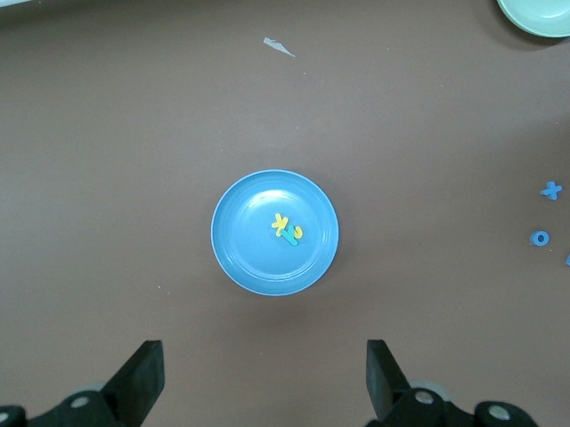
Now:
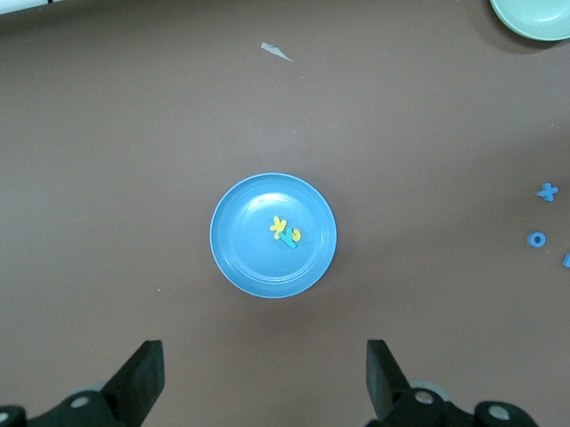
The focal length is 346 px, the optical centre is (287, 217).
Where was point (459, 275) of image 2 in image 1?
[461, 273]
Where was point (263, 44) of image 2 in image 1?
[265, 40]
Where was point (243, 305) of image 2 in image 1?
[244, 303]
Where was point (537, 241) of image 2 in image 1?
[540, 240]
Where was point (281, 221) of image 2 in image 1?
[283, 218]
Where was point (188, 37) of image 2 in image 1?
[190, 32]
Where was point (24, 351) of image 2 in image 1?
[23, 348]
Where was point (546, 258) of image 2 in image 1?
[549, 257]
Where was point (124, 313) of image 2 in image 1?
[124, 310]
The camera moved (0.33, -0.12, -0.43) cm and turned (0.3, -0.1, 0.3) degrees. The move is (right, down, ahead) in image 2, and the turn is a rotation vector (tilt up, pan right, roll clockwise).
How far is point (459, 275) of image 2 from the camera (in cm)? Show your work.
In image 1: (461, 273)
Lens distortion: small
With the camera's turn undone = (461, 273) rotated by (-0.3, 0.1, -0.3) degrees = (462, 274)
Disparity in x = 462 - 459 = 3 px, too small to triangulate
Depth by eye ~ 56.8 cm
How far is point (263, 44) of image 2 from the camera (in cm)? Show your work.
In image 1: (265, 40)
Lens distortion: small
With the camera's turn undone = (265, 40) rotated by (-0.3, 0.1, -0.3) degrees = (265, 42)
Disparity in x = 265 - 263 = 2 px, too small to triangulate
Depth by eye ~ 54.2 cm
